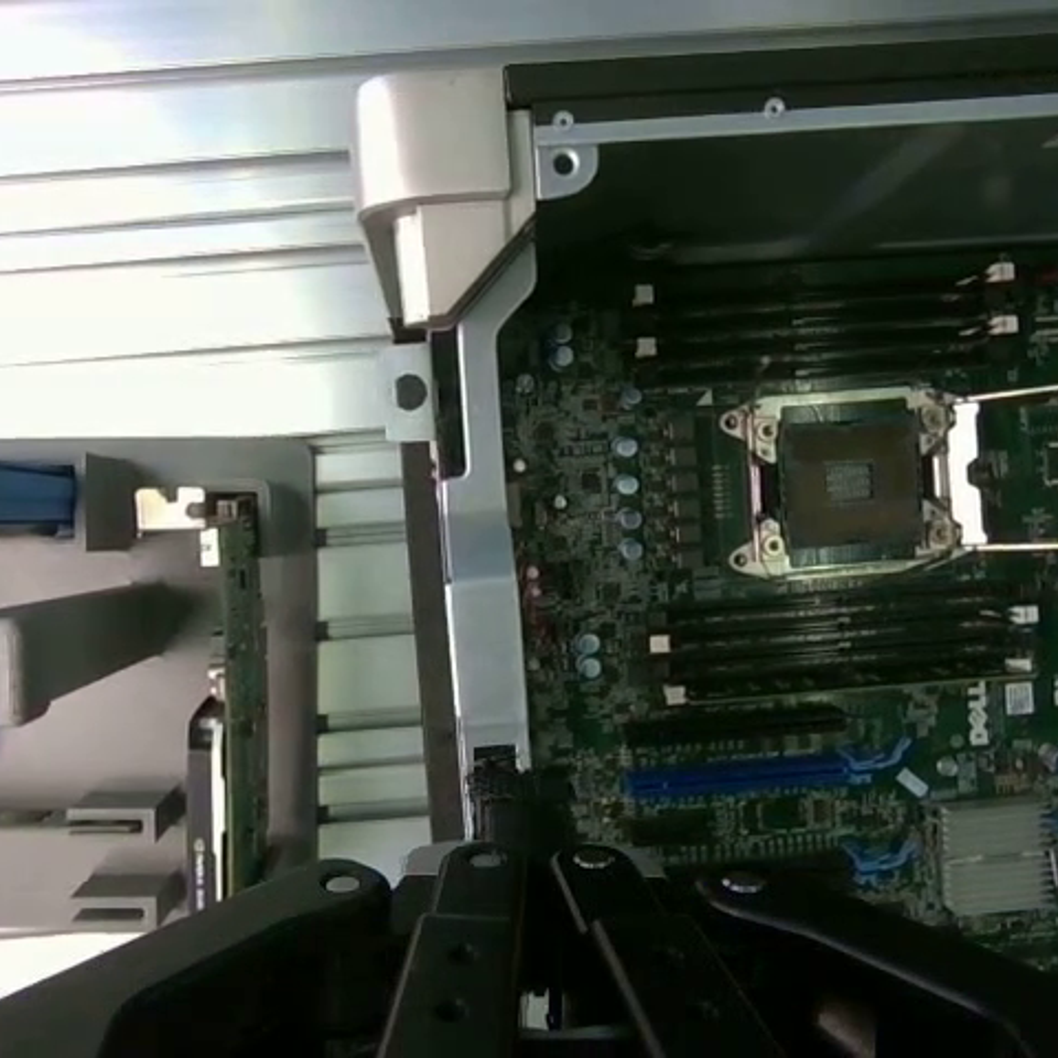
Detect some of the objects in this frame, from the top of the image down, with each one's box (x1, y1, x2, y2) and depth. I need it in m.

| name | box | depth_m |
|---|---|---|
| square CPU chip | [778, 406, 926, 551] | 0.351 |
| blue plastic part | [624, 738, 913, 802] | 0.354 |
| silver metal heatsink | [941, 800, 1054, 917] | 0.355 |
| blue plastic part | [842, 838, 919, 884] | 0.351 |

